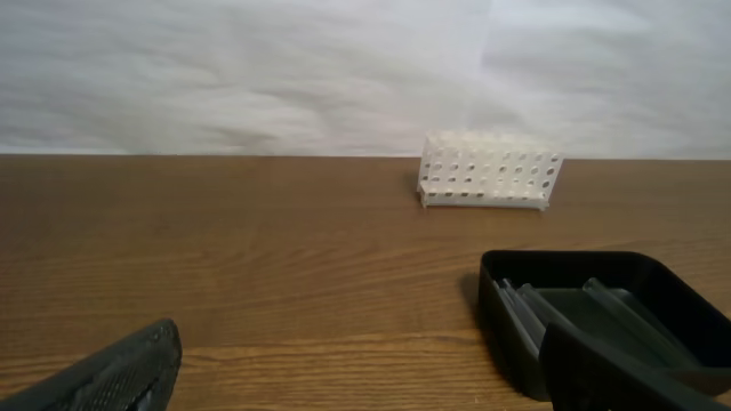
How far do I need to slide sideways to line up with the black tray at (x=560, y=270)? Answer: Around 19.8 cm to the right.
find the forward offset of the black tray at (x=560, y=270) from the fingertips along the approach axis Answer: Estimated 24.1 cm.
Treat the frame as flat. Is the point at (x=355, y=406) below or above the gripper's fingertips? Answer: In the frame, the point at (x=355, y=406) is below the gripper's fingertips.
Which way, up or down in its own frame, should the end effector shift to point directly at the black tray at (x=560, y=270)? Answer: Shift down.
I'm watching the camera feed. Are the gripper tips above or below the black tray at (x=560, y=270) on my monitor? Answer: The gripper tips appear below the black tray at (x=560, y=270) in the photo.
